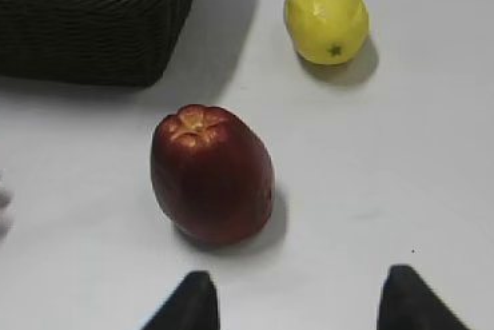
more distant: the lemon or the red apple = lemon
the lemon near (327, 18) distance from the red apple near (212, 174) (inches) = 6.7
required jaw opening for the red apple (inches) = 2.8
